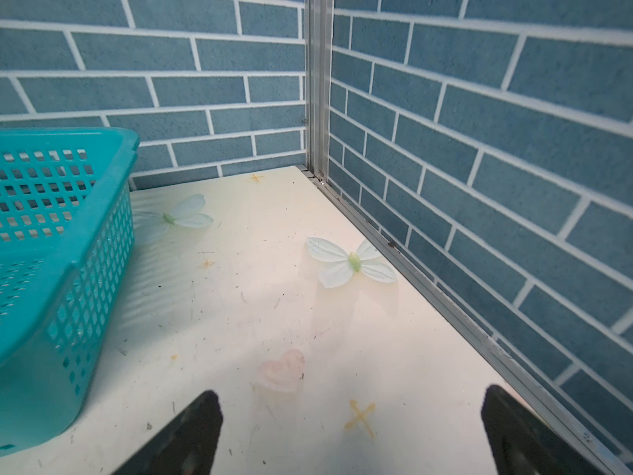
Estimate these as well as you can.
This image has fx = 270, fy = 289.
So how far away from us is the spot at (489, 76) in this picture? Roughly is fine. Write numbers in words. twenty-four centimetres
I want the one farther from the camera, the spot at (588, 408) or the spot at (76, 34). the spot at (76, 34)
how far away is the spot at (489, 76) from the spot at (588, 408)
Roughly is fine. Write numbers in words. twenty-nine centimetres
How far does the camera sit from the spot at (322, 372)? Roughly is fine. Write numbers in words. twenty-one centimetres
How far off is the spot at (76, 34) from the spot at (630, 268)? Roughly is fine. Write numbers in words. fifty-seven centimetres
hey which is further back, the spot at (497, 60) or the spot at (630, 268) the spot at (497, 60)
Along the viewing direction, how far away is the spot at (516, 97)? Roughly is fine. Write numbers in words. twenty-two centimetres
What's the distance between the spot at (516, 97) and the spot at (322, 372)? Roughly is fine. Write numbers in words. twenty-seven centimetres
